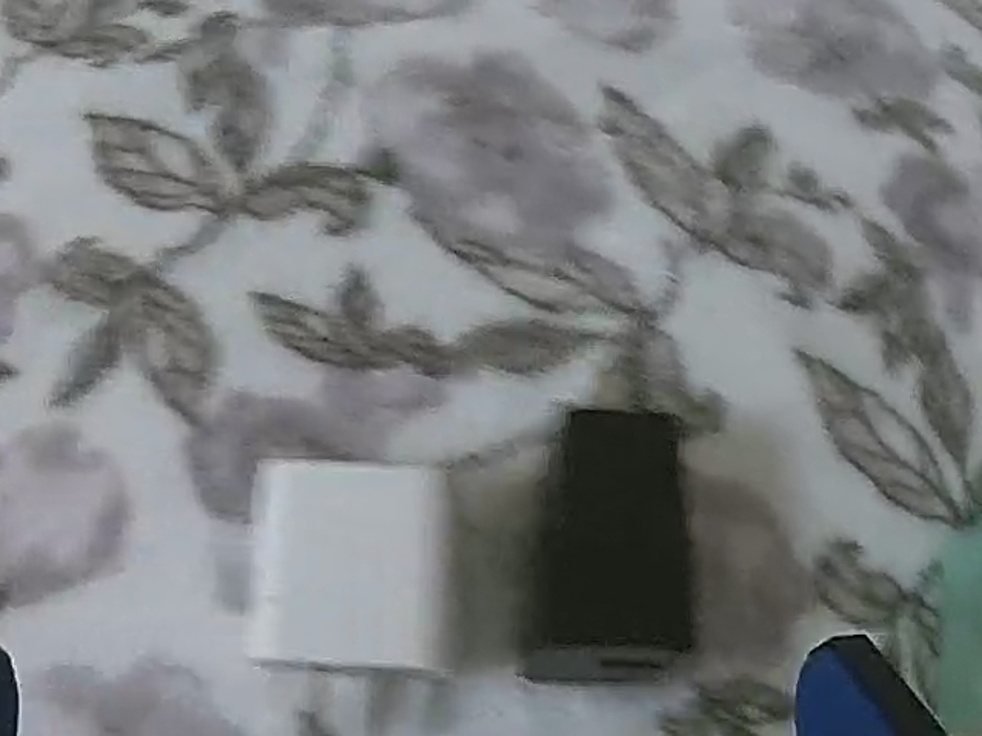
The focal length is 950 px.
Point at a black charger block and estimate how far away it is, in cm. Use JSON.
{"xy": [609, 547], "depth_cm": 17.0}
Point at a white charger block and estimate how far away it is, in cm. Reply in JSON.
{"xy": [351, 569], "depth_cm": 18.1}
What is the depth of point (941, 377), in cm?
22.4
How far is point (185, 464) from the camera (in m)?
0.21
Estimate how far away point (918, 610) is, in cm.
19.9
